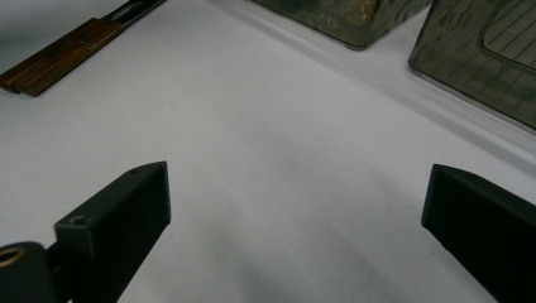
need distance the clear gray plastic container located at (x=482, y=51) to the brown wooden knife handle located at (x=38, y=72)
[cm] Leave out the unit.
29.5
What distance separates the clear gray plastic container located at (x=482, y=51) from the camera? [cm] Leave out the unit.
15.2
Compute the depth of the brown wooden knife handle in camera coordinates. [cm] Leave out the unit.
20.3
